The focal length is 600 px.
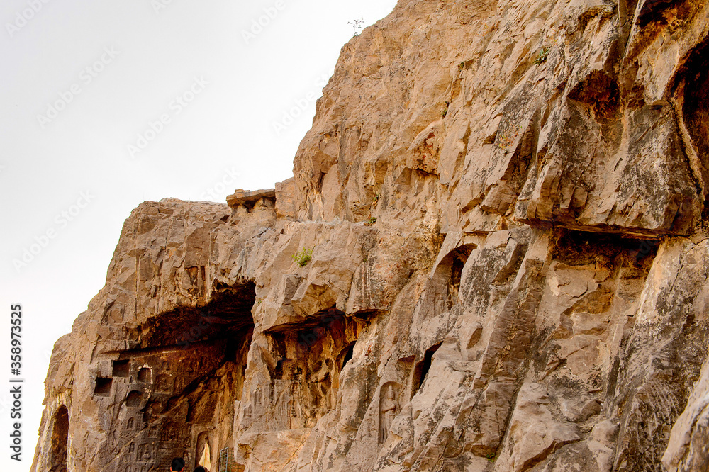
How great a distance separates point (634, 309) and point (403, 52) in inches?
380

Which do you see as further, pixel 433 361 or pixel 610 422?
pixel 433 361

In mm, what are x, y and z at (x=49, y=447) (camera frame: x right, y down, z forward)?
(-9916, 6876, 19406)

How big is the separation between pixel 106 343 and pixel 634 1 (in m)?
16.4

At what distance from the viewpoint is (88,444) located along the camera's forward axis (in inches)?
671

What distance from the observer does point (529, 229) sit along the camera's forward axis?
7512 millimetres

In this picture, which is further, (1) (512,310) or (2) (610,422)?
(1) (512,310)

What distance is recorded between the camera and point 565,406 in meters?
5.98

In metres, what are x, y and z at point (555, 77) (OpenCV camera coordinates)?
(2.51, -1.98, 7.45)

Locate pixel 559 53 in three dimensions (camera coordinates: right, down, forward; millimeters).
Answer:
(2606, -2326, 7609)

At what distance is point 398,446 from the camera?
7426 millimetres

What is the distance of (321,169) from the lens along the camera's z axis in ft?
48.6

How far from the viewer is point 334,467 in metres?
9.75

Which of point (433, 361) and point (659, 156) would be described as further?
point (433, 361)

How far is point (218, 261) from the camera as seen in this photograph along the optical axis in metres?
16.9

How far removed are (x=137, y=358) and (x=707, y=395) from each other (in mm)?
17088

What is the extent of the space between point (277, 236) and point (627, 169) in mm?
10046

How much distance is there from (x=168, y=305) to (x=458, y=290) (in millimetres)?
11262

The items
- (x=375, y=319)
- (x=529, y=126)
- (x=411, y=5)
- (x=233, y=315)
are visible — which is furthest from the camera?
(x=233, y=315)

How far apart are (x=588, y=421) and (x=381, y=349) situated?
491 centimetres

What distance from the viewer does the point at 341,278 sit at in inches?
460

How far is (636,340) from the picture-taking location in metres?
5.50

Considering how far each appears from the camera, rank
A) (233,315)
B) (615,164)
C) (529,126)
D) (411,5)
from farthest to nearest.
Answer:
(233,315) > (411,5) > (529,126) > (615,164)
